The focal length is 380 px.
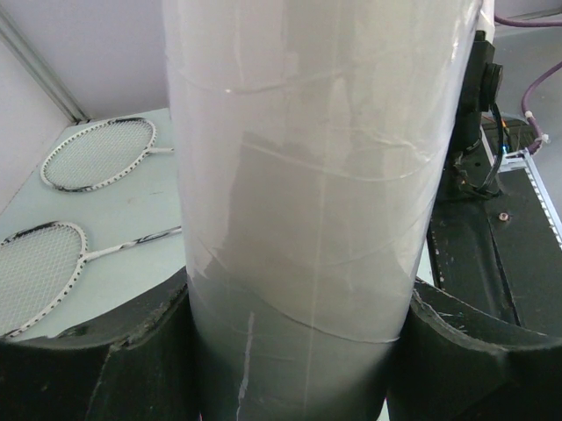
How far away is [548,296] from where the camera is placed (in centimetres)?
32.8

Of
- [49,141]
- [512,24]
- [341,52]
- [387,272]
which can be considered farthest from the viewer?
[49,141]

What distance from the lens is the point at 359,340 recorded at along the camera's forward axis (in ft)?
0.257

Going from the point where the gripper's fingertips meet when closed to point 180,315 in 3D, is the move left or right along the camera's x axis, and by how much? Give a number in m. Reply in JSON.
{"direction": "left", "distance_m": 0.030}

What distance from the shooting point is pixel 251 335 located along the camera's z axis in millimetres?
77

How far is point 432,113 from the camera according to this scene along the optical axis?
6.3 cm

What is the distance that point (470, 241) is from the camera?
0.388m

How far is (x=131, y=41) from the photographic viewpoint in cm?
75.6

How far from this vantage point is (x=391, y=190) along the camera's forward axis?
65mm

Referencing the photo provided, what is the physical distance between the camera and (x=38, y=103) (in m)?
0.826

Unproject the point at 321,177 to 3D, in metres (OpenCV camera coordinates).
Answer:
(0.007, -0.005, 0.062)

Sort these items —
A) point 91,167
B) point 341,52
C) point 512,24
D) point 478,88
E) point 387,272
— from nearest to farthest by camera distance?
point 341,52 → point 387,272 → point 478,88 → point 512,24 → point 91,167

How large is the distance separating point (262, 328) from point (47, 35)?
909mm

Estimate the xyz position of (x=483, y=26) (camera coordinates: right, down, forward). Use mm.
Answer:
(197, -179, 354)

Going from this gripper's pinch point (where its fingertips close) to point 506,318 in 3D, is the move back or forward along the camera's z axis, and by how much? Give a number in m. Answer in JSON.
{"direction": "forward", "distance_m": 0.180}

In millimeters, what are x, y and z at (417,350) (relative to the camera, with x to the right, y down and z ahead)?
(30, 31, 82)

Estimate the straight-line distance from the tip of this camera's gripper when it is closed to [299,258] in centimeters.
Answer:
8.2

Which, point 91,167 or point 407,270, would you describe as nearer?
point 407,270

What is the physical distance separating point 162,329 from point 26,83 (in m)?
0.924

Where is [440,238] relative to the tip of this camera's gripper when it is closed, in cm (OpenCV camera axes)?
(16.8, 1.2, 25.4)

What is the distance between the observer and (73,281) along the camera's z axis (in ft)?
1.710

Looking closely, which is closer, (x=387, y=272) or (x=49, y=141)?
(x=387, y=272)

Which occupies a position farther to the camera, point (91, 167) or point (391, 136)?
point (91, 167)

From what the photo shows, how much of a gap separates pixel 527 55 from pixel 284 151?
67.9 centimetres

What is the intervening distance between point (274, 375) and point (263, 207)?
38mm

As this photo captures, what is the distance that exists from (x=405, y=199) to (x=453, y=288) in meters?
0.339

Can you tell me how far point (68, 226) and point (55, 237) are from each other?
2.4cm
